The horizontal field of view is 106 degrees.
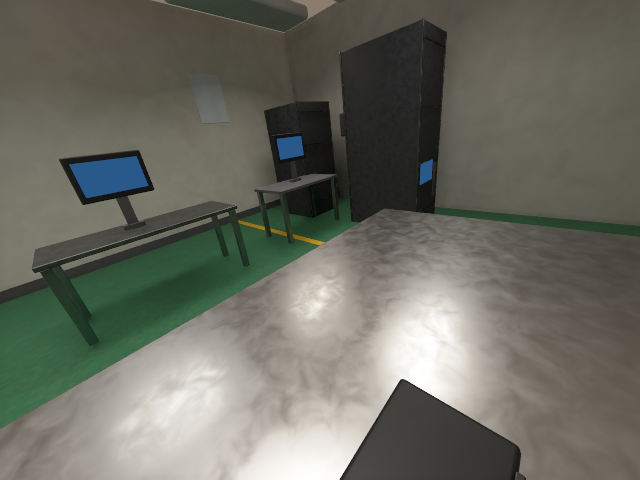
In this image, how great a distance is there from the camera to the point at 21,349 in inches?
77.62

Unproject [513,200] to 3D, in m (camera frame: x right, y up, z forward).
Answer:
(2.609, 0.533, 3.249)

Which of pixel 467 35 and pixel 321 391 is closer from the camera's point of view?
pixel 321 391

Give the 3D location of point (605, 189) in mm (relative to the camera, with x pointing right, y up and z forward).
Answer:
(3159, 559, 2666)

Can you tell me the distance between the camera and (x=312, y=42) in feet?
14.290

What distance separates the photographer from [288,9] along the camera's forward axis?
11.209ft

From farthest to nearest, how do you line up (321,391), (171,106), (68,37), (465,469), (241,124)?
(241,124), (171,106), (68,37), (321,391), (465,469)

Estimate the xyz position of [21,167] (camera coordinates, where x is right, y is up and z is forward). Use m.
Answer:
(-3.300, 0.802, 2.664)

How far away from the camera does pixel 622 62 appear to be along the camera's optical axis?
2.300 meters

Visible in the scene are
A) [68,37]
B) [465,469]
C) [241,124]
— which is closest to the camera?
[465,469]

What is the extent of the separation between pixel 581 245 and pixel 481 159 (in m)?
3.039

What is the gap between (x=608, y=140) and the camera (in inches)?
99.50

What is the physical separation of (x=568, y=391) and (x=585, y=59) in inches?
144.82

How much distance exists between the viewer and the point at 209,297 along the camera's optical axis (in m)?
2.336

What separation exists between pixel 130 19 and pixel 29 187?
2.412 meters

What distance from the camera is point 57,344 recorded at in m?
1.974

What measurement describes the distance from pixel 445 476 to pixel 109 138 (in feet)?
14.337

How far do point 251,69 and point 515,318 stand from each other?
17.270 ft

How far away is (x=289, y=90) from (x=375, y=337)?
560.4 centimetres

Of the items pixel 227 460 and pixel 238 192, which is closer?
pixel 227 460

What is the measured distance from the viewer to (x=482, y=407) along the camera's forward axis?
1.336ft

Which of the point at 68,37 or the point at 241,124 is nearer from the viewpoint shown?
the point at 68,37

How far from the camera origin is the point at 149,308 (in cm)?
228.8
